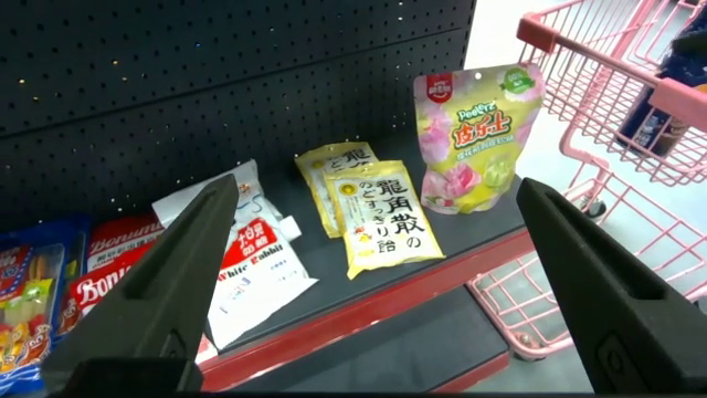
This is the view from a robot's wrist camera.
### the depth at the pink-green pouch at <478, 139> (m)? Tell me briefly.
I'd say 0.483 meters.

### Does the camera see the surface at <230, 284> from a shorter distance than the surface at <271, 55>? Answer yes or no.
yes

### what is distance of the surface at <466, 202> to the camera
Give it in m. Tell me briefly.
I'd say 0.530 meters.

